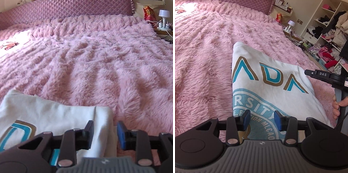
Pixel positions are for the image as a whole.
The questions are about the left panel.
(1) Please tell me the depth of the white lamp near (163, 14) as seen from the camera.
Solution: It's roughly 37.5 in from the lens.
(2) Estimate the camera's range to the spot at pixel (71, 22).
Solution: 52.8 in, roughly.
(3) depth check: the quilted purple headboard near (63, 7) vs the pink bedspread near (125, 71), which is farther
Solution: The quilted purple headboard sits farther back.
